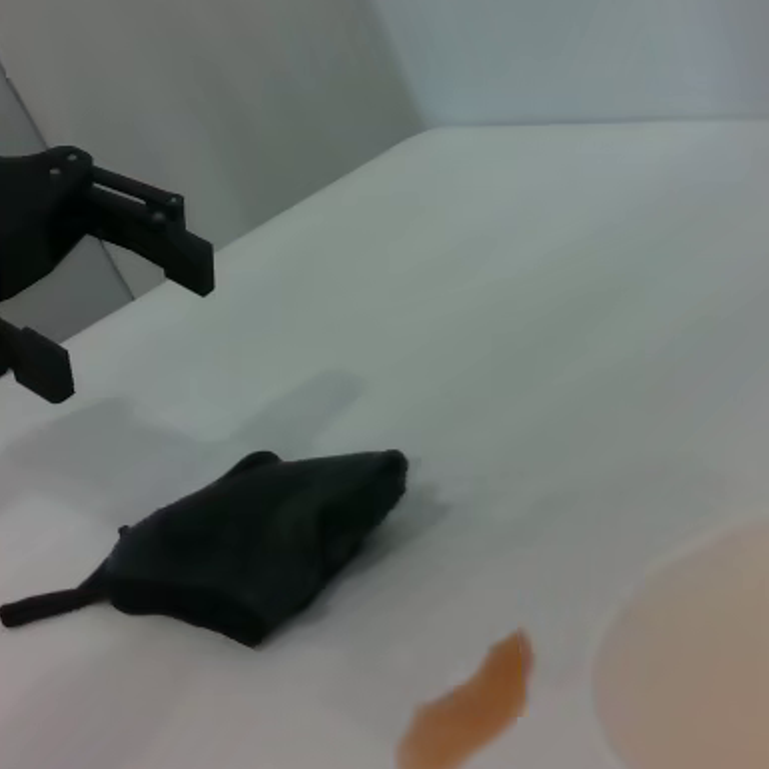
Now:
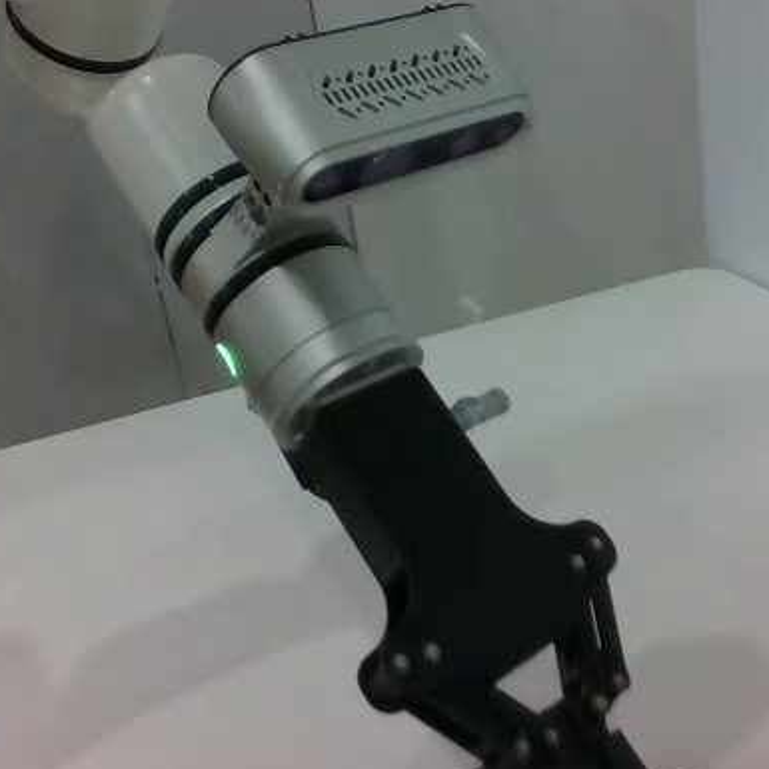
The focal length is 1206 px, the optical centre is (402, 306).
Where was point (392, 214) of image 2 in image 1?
hidden
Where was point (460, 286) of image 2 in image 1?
hidden
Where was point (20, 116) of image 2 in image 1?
out of view
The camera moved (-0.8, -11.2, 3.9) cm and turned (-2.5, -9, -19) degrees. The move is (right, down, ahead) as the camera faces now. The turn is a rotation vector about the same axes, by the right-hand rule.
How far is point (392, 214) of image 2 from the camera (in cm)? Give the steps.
Match in image 1: hidden, so can't triangulate
Depth ≈ 199.9 cm
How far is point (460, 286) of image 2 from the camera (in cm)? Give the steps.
Match in image 1: hidden, so can't triangulate
Depth ≈ 178.5 cm
